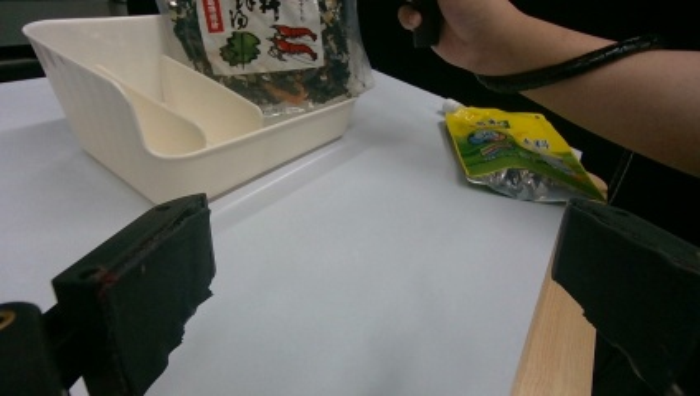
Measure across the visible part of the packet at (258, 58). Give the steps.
True span ≈ 17.6 cm
Endpoints: (175, 58), (367, 58)
Apparent span = 367 - 175 = 192 px
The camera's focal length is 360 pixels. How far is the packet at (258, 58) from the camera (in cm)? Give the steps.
Depth = focal length · true span / apparent span = 360 · 17.6 / 192 = 33.0 cm
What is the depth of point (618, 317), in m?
0.071
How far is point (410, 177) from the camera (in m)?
0.349
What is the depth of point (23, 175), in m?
0.250
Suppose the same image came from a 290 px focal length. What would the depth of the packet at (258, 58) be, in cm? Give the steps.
Depth = focal length · true span / apparent span = 290 · 17.6 / 192 = 26.6 cm
